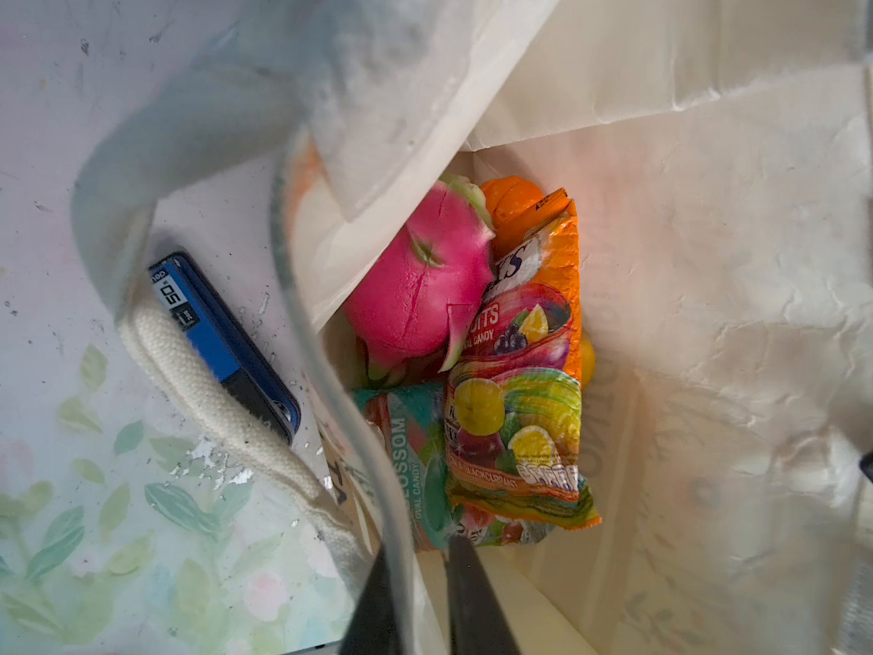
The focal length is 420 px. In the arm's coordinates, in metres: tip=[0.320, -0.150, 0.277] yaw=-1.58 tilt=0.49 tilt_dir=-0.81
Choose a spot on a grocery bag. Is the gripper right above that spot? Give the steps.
Grocery bag: pixel (759, 76)
Where the gripper would land: (301, 336)
Offset right in the picture ~ 0.093 m
Offset up in the picture ~ 0.104 m
Picture right, in the arm's axes = (cos(yaw), sin(yaw)) = (cos(-1.58), sin(-1.58)) = (-0.009, -1.000)
Picture up, in the arm's axes = (-sin(yaw), cos(yaw)) = (1.000, -0.009)
Move = offset right * picture right + offset up * picture up = 0.093 * (-0.009, -1.000) + 0.104 * (1.000, -0.009) = (0.103, -0.094) m
Target = tip + move = (0.320, -0.150) + (0.103, -0.094) = (0.423, -0.244) m
Length of the move = sqrt(0.103**2 + (-0.094)**2) = 0.139 m
Lined up (within 0.02 m)? 0.139 >= 0.02, so no
